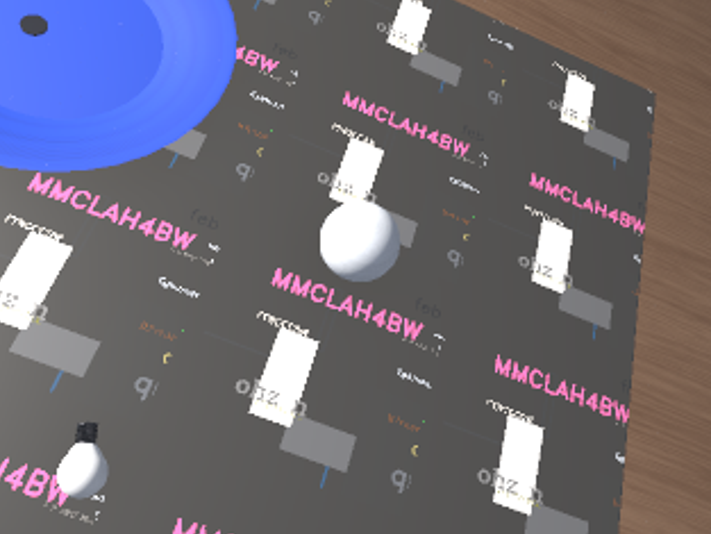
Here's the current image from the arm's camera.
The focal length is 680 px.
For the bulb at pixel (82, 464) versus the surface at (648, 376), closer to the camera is the bulb at pixel (82, 464).
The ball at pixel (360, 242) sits 45 cm from the camera.
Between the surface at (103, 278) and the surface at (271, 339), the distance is 12 cm.
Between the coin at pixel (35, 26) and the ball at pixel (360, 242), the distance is 29 cm.
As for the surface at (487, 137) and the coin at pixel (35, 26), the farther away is the surface at (487, 137).
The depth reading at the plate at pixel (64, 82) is 49 cm.
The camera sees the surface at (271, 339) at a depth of 46 cm.
